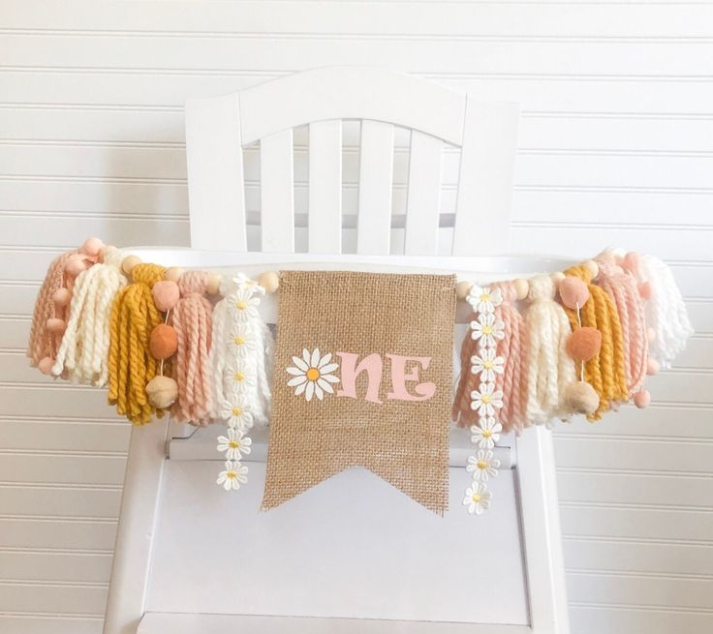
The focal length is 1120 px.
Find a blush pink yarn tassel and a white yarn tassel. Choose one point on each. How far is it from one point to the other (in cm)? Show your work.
Blush pink yarn tassel: pixel (511, 361), depth ≈ 98.7 cm
White yarn tassel: pixel (241, 354), depth ≈ 98.8 cm
Difference across the image ≈ 23.9 cm
Depth difference = 98.8 - 98.7 = 0.1 cm
Straight-line distance = √(difference across the image² + depth difference²) = √(23.9² + 0.1²) = 23.9 cm
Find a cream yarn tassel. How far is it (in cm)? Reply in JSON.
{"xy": [546, 354], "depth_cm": 97.7}
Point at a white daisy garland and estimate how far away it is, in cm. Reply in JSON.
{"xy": [484, 395], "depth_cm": 98.5}
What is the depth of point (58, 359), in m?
0.99
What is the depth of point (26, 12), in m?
1.49
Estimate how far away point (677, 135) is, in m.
1.48
